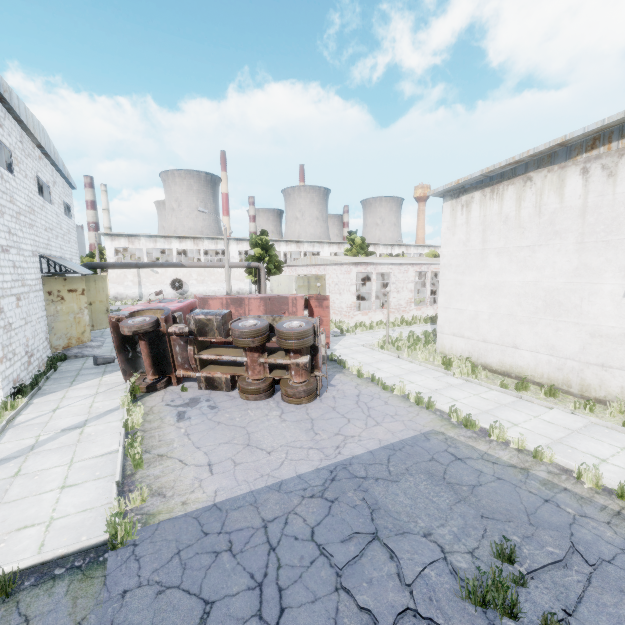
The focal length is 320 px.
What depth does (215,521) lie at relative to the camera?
18.8ft

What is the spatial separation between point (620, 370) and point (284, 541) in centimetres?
1132

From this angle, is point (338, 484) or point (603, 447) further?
point (603, 447)

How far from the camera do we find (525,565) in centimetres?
478

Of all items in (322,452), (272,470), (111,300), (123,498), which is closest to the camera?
(123,498)

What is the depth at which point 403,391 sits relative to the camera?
11.5m

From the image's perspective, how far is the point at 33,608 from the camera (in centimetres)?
428

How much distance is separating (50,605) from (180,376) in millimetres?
8322

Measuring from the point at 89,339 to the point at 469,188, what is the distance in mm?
21842

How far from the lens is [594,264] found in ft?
34.1

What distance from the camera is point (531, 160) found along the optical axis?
11.8m

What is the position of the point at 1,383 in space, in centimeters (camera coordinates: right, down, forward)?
(-1022, 234, 1050)

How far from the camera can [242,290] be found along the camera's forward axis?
55.4 metres

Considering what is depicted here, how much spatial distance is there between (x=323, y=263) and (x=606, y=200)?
1944 centimetres

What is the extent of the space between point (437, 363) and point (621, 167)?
30.8 ft

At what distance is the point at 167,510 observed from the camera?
6019 mm

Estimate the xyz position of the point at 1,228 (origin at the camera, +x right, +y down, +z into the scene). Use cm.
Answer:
(-1122, -301, 1157)

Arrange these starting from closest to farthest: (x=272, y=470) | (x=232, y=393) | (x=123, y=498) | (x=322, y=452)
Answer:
(x=123, y=498) < (x=272, y=470) < (x=322, y=452) < (x=232, y=393)

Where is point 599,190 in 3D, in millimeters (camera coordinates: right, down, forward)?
(9087, -3854, 10168)

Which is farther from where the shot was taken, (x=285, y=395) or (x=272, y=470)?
(x=285, y=395)

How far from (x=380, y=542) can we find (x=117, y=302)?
1995 inches

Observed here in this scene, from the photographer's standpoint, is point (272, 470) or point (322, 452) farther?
point (322, 452)

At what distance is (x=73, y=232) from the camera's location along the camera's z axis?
24634mm
